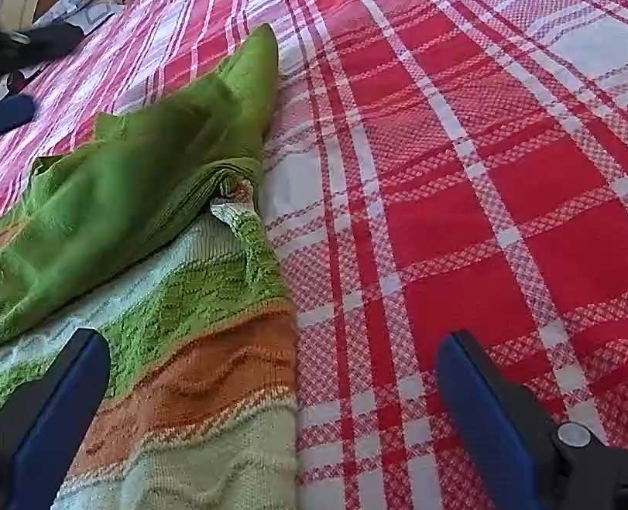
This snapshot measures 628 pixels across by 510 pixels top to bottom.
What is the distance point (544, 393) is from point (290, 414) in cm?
6.9

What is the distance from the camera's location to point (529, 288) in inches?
4.88

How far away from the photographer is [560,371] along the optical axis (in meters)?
0.105

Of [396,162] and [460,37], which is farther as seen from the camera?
[460,37]

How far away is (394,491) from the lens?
108mm

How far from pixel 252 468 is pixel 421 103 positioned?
0.564 feet

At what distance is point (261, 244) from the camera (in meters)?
0.177

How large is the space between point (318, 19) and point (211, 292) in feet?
0.869

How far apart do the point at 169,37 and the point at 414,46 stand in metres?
0.453

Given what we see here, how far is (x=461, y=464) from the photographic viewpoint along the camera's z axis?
0.104 metres

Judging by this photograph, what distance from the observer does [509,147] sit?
0.535ft

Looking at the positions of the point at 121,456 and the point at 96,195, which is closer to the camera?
the point at 121,456

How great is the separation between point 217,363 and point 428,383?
6.6 cm

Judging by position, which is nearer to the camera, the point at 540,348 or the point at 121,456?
the point at 540,348

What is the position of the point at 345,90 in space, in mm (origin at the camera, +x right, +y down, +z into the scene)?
(19, -92, 255)

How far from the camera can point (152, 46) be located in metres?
0.588

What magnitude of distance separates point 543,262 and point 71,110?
0.681 meters

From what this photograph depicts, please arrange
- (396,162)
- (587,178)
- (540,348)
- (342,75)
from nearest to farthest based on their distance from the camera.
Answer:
1. (540,348)
2. (587,178)
3. (396,162)
4. (342,75)

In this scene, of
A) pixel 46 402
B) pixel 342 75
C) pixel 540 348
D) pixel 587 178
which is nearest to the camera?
pixel 46 402

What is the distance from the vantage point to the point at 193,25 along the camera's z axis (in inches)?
21.71

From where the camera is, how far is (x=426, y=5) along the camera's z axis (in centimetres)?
27.4

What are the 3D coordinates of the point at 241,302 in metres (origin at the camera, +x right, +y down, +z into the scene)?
(-0.025, 0.017, 0.162)

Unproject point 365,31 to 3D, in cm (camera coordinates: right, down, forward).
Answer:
(3.7, -14.8, 29.2)
